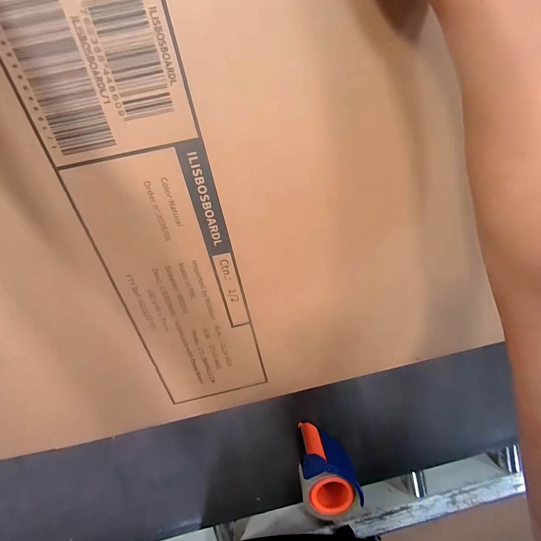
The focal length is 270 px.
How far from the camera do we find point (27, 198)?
0.733 feet

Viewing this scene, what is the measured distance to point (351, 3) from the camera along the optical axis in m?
0.197

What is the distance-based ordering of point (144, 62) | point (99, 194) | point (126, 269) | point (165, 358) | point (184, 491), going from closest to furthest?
point (144, 62), point (99, 194), point (126, 269), point (165, 358), point (184, 491)

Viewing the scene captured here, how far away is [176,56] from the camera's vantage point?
0.643 feet

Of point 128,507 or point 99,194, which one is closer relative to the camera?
point 99,194

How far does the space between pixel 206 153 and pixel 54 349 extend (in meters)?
0.271

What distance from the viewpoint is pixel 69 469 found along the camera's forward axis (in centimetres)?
49.2

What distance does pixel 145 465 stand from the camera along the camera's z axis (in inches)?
19.99

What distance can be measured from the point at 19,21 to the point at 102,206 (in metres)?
0.127

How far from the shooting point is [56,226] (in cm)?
23.6

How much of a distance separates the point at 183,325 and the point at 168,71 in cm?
22.9

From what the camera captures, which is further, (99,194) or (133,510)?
(133,510)

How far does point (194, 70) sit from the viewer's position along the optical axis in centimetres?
20.2

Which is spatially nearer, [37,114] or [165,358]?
[37,114]

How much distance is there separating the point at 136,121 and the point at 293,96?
0.429 ft

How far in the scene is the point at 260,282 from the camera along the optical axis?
0.285 metres

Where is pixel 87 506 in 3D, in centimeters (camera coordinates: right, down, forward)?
(-34.9, 44.8, 51.2)

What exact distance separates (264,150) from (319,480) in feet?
1.725

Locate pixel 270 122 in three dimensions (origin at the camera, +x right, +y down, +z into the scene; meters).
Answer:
(0.000, -0.131, 0.238)

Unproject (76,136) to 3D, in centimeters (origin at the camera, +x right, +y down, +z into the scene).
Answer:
(-15.5, -10.7, 21.6)

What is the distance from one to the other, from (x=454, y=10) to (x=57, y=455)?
29.77 inches

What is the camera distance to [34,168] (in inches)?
8.45

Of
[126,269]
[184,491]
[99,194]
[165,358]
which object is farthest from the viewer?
[184,491]
